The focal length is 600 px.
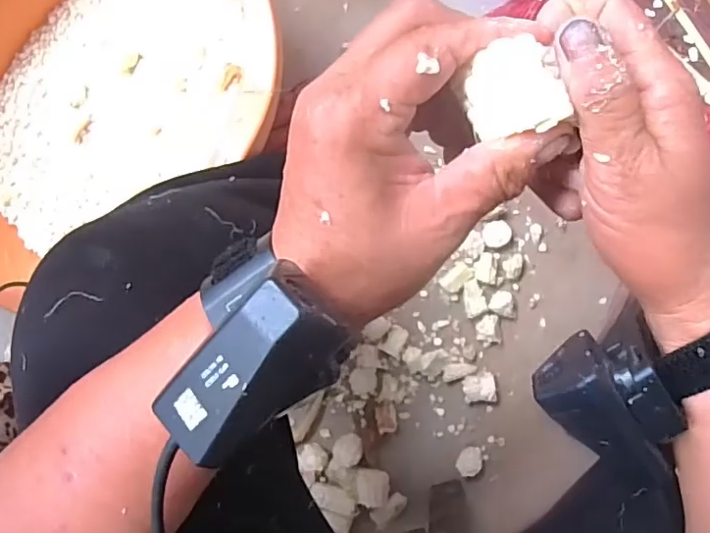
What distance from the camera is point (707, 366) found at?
7.69 inches

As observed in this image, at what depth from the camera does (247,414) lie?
0.595ft

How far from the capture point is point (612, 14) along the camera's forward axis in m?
0.192

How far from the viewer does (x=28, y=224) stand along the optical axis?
0.729m

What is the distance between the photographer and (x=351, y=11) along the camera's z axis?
0.737 meters

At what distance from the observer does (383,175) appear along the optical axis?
192 mm

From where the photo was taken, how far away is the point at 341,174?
0.622ft

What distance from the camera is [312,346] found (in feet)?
0.585
